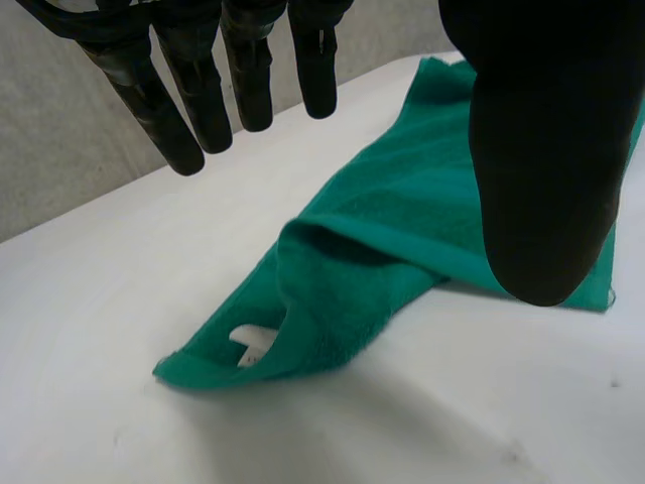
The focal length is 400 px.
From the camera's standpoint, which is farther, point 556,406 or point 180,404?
point 180,404

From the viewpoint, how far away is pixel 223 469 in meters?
0.171

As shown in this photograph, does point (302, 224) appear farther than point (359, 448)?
Yes

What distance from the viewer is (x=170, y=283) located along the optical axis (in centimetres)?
31.3

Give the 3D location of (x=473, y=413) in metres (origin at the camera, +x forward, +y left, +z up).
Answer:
(0.161, -0.061, -0.069)

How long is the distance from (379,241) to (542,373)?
10.6cm

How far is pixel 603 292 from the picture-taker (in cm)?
18.3

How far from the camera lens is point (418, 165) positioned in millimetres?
325

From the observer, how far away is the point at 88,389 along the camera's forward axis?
23.7cm

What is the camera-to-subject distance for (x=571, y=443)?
142 millimetres

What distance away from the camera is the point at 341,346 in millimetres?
199

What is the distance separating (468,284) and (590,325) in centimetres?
6.0

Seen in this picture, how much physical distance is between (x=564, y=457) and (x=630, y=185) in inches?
7.67

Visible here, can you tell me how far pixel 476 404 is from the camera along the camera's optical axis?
0.164m

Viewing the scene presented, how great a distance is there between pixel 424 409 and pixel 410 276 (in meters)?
0.077

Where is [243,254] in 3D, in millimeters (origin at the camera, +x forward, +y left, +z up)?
(319, 64, -7)

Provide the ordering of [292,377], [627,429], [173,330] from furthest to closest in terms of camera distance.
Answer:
[173,330], [292,377], [627,429]

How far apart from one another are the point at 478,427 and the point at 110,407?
194 mm

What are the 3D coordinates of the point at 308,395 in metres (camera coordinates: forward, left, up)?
(0.188, 0.007, -0.072)

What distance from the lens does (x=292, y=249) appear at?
0.257 meters

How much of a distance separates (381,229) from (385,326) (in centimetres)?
6.1

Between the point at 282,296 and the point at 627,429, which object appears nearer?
the point at 627,429

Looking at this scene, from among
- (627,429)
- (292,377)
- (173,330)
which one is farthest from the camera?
(173,330)
